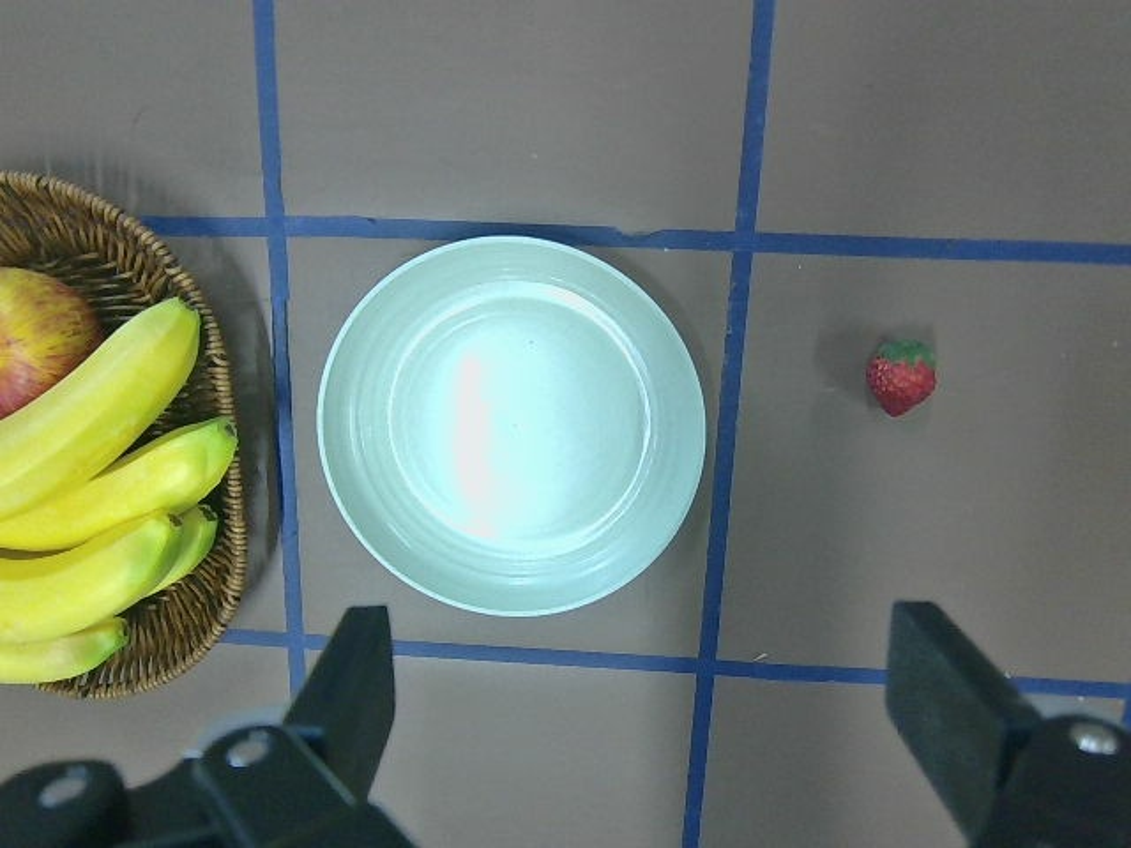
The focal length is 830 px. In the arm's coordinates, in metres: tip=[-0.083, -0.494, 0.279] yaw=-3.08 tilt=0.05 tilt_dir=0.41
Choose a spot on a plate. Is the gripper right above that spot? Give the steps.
Plate: pixel (343, 444)
Spot straight below the gripper: (636, 381)
Offset right in the image ~ -0.151 m
Offset up in the image ~ -0.031 m
Image right, in the arm's axes = (cos(yaw), sin(yaw)) = (cos(-3.08), sin(-3.08)) = (-0.998, -0.062)
Image up, in the arm's axes = (-sin(yaw), cos(yaw)) = (0.062, -0.998)
Move = offset right * image right + offset up * image up = -0.151 * (-0.998, -0.062) + (-0.031) * (0.062, -0.998) = (0.149, 0.040) m
Goal = tip + move = (-0.083, -0.494) + (0.149, 0.040) = (0.066, -0.454) m
Length of the move = sqrt(0.149**2 + 0.040**2) = 0.154 m
Lined up (within 0.02 m)? 0.154 >= 0.02, so no
